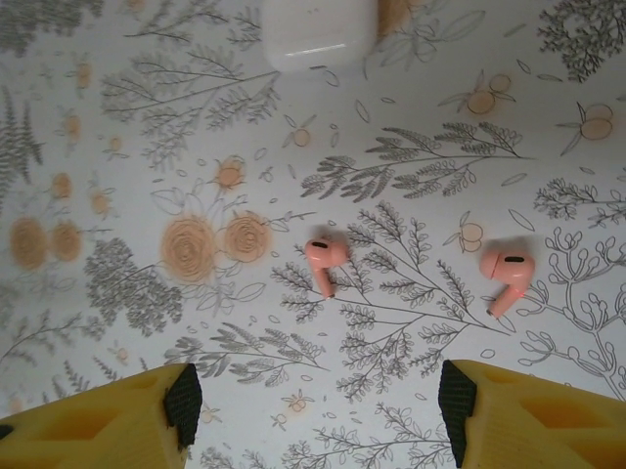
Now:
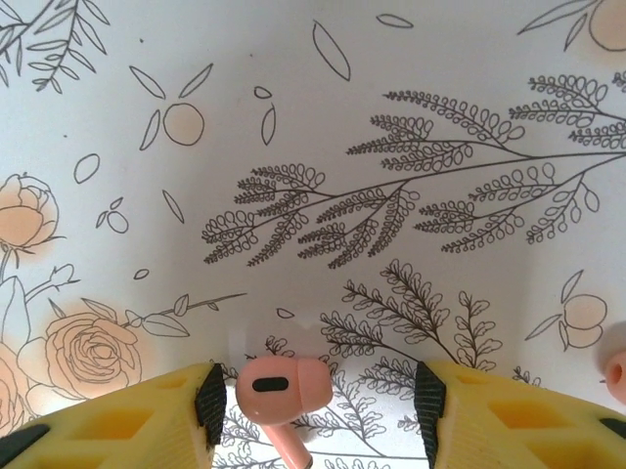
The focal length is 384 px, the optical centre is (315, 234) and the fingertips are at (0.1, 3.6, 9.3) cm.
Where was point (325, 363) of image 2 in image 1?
[347, 248]
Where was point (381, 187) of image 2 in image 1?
[378, 167]
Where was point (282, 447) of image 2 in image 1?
[319, 280]
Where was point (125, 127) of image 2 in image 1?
[278, 138]
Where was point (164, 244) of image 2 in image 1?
[285, 188]
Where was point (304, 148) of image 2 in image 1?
[348, 149]
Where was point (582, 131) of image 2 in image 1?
[466, 146]
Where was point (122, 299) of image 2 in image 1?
[263, 212]
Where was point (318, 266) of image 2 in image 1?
[348, 201]
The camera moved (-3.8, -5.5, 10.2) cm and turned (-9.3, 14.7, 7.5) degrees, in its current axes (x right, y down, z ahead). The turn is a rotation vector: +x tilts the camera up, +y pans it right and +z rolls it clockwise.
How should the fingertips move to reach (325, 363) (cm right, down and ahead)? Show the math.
In image 1: (347, 248)
Lens distortion: small
With the camera's turn undone = (347, 248) rotated by (9.3, -14.7, -7.5) degrees = (245, 187)
Disparity in y = 187 - 363 = -176 px
Pixels from centre = 187 - 234 = -47 px
Depth = (focal length × move down - pixels from centre × move ahead) / disparity = (384 × (-5.5) - (-47) × 10.2) / (-176) = (-2112 - (-479.4)) / (-176) = -1632.6 / (-176) = 9.3 cm
Right of the camera = (x - centre x) × depth / focal length = (325 - 315) × 9.3 / 384 = 0.2 cm
Down from the camera = (y - centre y) × depth / focal length = (363 - 234) × 9.3 / 384 = 3.1 cm
From the fingertips = (right, down, depth) - fingertips = (0.2, 3.1, 9.3) - (0.1, 3.6, 9.3) = (0.1, -0.5, 0.0) cm
Between the fingers? yes
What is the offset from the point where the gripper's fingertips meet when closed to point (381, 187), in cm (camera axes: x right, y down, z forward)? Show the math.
In image 1: (378, 167)
Lens distortion: small
With the camera's turn undone = (378, 167) rotated by (9.3, -14.7, -7.5) degrees = (266, 99)
Disparity in x = 266 - 381 = -115 px
Pixels from centre = 266 - 315 = -49 px
Depth = (focal length × move right - pixels from centre × move ahead) / disparity = (384 × (-3.8) - (-49) × 10.2) / (-115) = (-1459.2 - (-499.8)) / (-115) = -959.4 / (-115) = 8.3 cm
Right of the camera = (x - centre x) × depth / focal length = (381 - 315) × 8.3 / 384 = 1.4 cm
Down from the camera = (y - centre y) × depth / focal length = (187 - 234) × 8.3 / 384 = -1.0 cm
From the fingertips = (right, down, depth) - fingertips = (1.4, -1.0, 8.3) - (0.1, 3.6, 9.3) = (1.3, -4.6, -1.0) cm
Between the fingers? no
